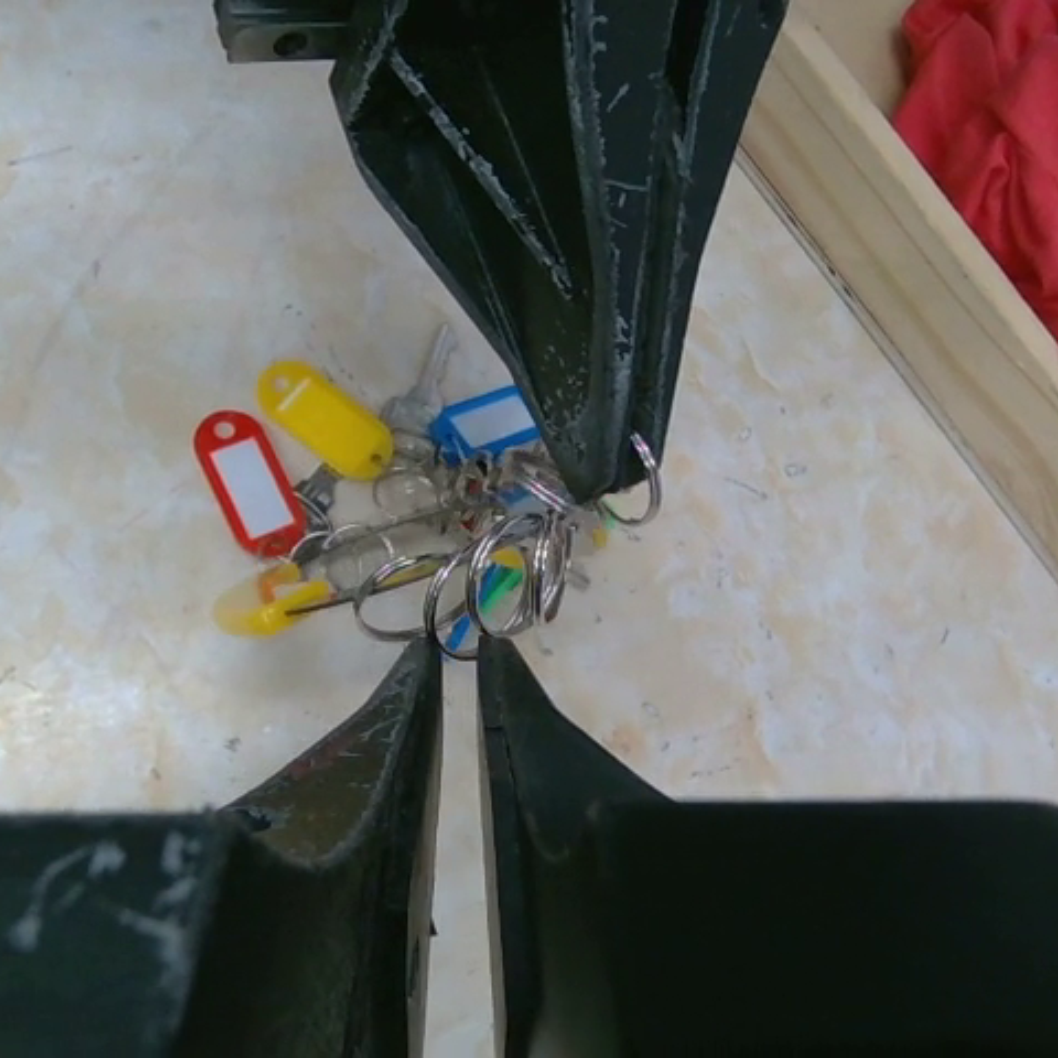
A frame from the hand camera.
Question: If this photo were mirrored side-to-side, on which side of centre would the red cloth near (1048, 109) be: left or right?
Answer: Left.

Question: Pulling the red cloth near (1048, 109) toward the side edge of the photo it's farthest from: left or right?
Answer: Left.

